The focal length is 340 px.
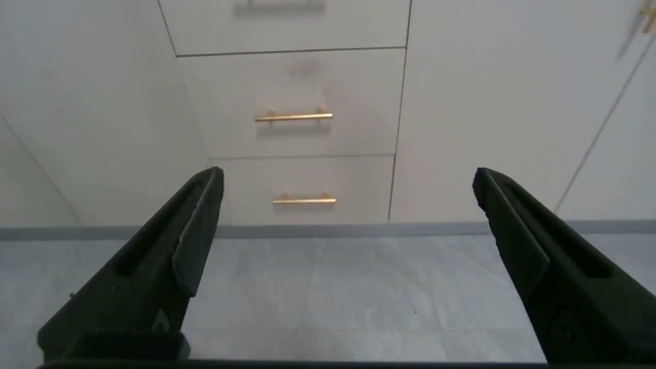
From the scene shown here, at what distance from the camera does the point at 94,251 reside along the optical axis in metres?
0.962

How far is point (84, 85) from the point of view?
0.606 m

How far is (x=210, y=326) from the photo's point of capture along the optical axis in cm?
75.4

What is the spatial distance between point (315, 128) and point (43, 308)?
817 mm

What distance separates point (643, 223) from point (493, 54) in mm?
739

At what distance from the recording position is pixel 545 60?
57.3 cm

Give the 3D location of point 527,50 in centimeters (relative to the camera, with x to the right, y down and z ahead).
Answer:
(34.5, -23.2, 55.9)

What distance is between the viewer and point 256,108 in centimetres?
63.0

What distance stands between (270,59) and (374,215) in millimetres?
447

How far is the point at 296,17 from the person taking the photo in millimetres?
523

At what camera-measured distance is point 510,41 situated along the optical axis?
548 mm

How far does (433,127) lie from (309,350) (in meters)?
0.530

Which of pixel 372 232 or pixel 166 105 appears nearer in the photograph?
pixel 166 105

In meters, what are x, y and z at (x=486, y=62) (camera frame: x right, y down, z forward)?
(0.279, -0.216, 0.572)

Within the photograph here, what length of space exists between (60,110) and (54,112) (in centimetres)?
1.5

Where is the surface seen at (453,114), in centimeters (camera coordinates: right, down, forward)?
(24.8, -14.0, 64.2)

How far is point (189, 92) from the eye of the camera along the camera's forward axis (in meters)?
0.611

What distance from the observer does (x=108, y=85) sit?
0.606 meters

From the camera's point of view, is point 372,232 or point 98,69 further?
point 372,232

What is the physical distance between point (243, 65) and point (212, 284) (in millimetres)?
549

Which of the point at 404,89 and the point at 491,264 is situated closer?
the point at 404,89
